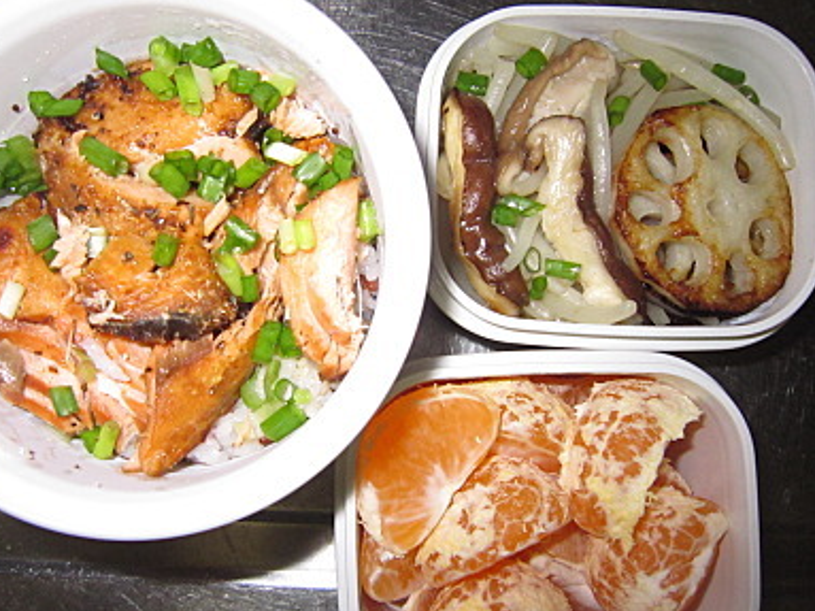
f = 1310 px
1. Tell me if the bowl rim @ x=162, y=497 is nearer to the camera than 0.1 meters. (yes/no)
No.
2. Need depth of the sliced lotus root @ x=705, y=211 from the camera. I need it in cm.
Roughly 34.9 centimeters.
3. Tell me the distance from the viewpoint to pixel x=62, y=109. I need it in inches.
Roughly 10.7 inches.
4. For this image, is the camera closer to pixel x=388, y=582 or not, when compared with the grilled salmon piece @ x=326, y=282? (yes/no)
No.
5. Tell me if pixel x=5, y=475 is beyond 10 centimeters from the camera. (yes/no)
Yes.
